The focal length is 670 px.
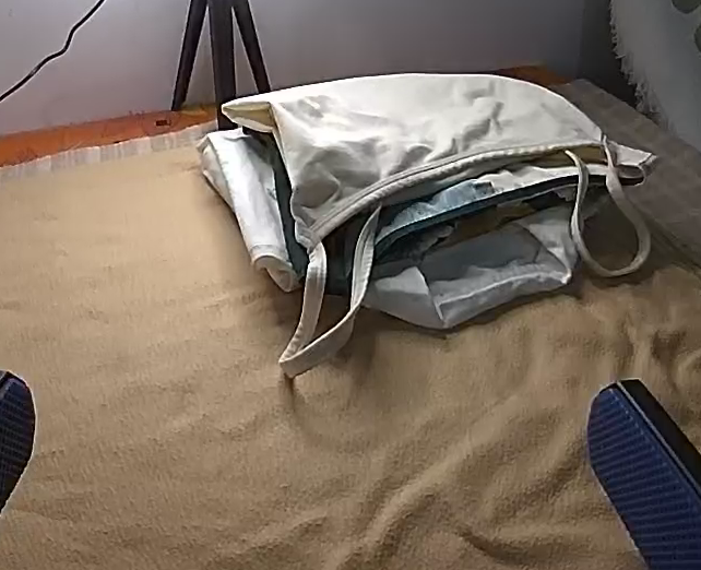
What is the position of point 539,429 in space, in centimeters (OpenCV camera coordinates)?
(9.9, 7.7, 33.8)

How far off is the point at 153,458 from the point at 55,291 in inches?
6.22

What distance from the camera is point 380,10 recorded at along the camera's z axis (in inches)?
26.88

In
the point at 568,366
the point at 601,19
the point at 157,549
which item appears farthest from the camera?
the point at 601,19

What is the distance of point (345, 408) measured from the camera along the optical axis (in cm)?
35.2

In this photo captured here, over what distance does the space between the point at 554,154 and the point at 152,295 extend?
0.290 m

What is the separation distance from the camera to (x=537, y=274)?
0.418 m

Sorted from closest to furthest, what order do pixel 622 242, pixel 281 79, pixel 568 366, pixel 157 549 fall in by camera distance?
pixel 157 549 < pixel 568 366 < pixel 622 242 < pixel 281 79

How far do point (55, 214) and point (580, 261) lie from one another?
390 mm

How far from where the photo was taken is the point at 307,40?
675mm

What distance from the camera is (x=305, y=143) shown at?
1.336ft

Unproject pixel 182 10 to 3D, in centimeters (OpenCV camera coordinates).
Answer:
(-16.2, -26.4, 59.8)

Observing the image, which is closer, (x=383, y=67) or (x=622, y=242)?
(x=622, y=242)

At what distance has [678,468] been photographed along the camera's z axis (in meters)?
0.087

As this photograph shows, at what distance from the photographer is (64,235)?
0.463 metres

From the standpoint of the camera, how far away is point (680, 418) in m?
0.338

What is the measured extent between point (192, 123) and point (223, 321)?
30.7 centimetres

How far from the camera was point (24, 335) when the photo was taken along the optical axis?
0.379 metres

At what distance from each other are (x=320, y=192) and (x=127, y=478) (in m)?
0.200

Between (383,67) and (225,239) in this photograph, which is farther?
(383,67)

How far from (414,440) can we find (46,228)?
31.5 centimetres

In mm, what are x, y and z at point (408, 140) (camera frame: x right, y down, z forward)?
(42, -101, 466)
